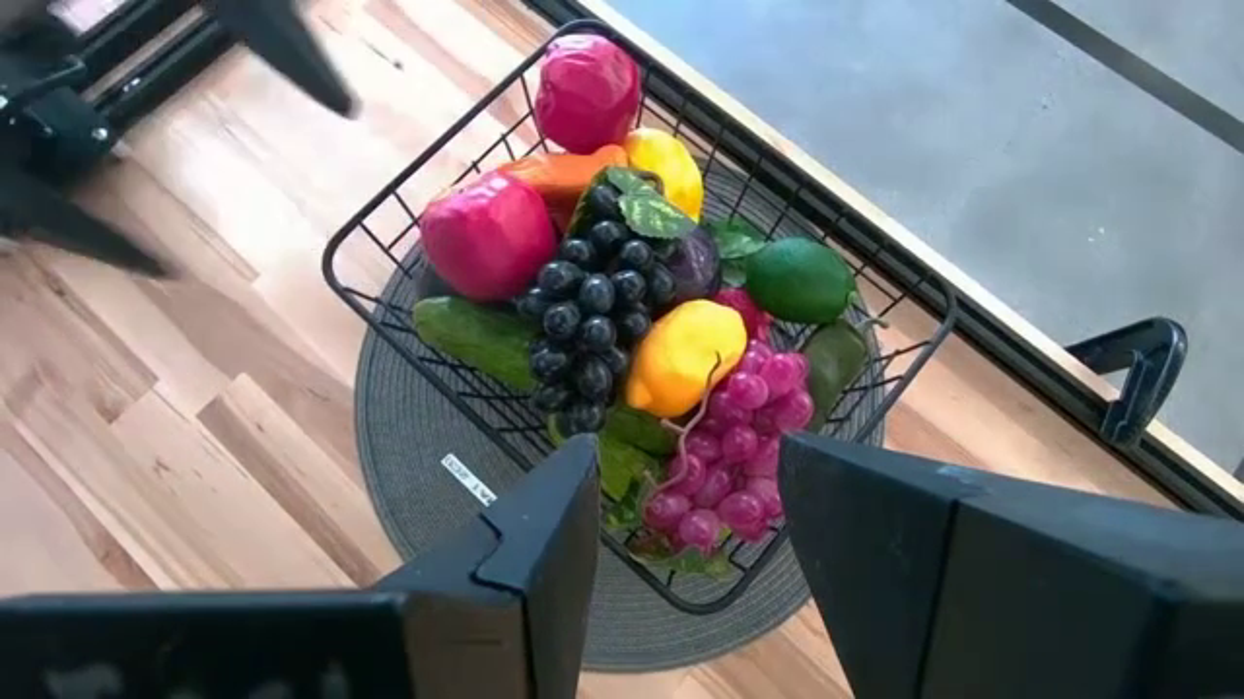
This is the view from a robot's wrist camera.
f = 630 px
Determine whether the lemon @ (x=679, y=350) is narrower than 3 inches. (yes/no)
Yes
How long would the lemon @ (x=679, y=350) be if I held it up to a ruler, in inches? Digits only.
2.9
Which is the more distant of the lemon @ (x=679, y=350) and the round grey disc @ (x=414, y=494)?
round grey disc
distance from camera to the cucumber @ (x=477, y=334), in inches? Digits only.
13.3
Can you tell how far the green fruit @ (x=801, y=282) is from the camera, in inches? Digits only.
13.9
